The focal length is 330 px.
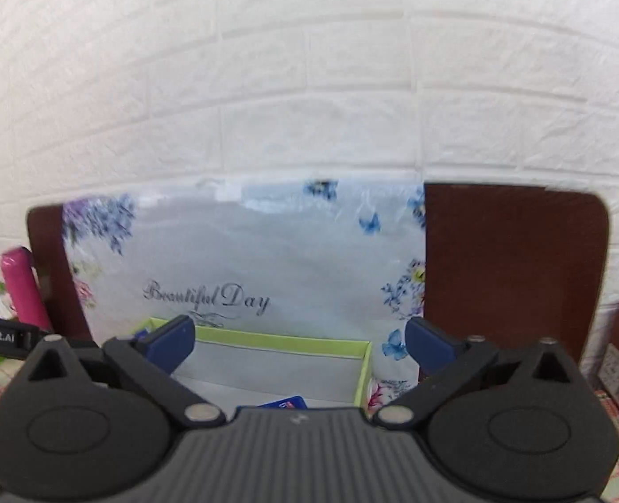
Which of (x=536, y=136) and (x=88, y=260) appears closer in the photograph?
(x=536, y=136)

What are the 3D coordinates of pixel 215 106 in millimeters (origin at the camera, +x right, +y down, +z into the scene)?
(-101, -156, 320)

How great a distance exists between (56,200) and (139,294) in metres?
0.245

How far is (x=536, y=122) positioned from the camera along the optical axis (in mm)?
248

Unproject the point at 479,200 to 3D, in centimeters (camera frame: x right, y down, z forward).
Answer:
(15.3, -4.5, 26.5)

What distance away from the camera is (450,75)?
0.847 feet

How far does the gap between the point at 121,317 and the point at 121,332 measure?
32 millimetres

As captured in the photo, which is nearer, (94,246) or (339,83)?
(339,83)

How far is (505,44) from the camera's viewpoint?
0.232 metres

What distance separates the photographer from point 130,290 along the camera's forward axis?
38.7cm

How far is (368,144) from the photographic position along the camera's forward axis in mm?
297

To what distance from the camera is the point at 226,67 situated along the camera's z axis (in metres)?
0.304

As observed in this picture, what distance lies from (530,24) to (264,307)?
416mm

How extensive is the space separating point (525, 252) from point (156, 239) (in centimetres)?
39.5

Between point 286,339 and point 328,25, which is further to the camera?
point 286,339

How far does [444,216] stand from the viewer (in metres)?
0.277

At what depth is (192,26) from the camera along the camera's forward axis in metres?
0.297
